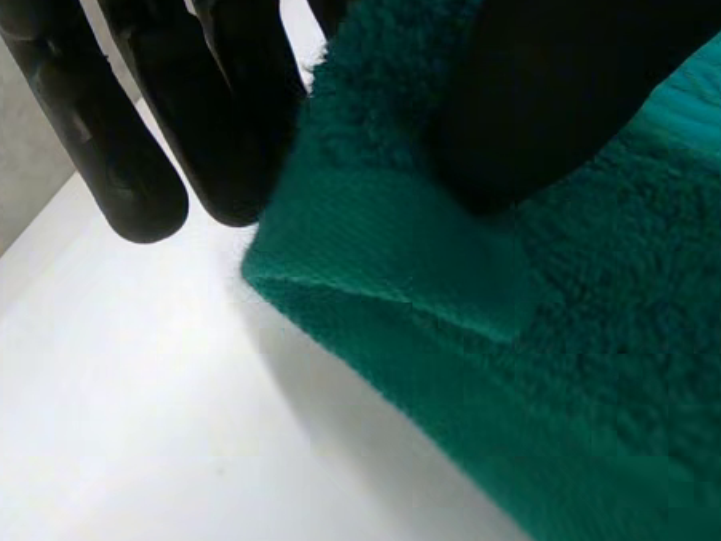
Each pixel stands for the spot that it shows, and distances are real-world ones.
How far does point (x=278, y=493) sit from point (x=155, y=445)?
6.7 cm
what is the distance from camera to point (x=144, y=312) minus the distance to point (x=254, y=517)
10.8 cm
Q: distance between point (x=254, y=517) and point (x=216, y=500)?
1.8 cm
What's the camera's distance to point (x=216, y=500)?
17.8 cm
Range to point (x=278, y=493)?
16.6 cm
Depth check: which is nearer the camera, point (x=224, y=272) or point (x=155, y=445)?
point (x=155, y=445)
